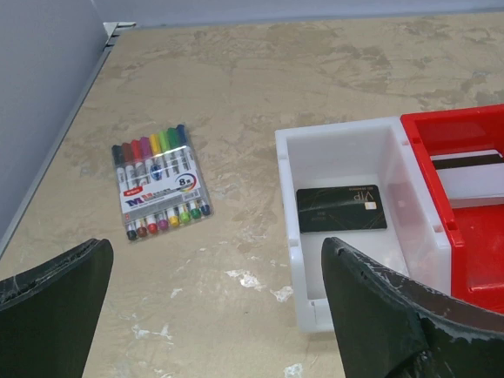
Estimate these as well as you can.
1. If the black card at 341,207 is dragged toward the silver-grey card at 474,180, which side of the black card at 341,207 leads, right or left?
right
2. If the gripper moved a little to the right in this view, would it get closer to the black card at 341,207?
yes
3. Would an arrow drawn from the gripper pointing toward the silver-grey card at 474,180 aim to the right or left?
right
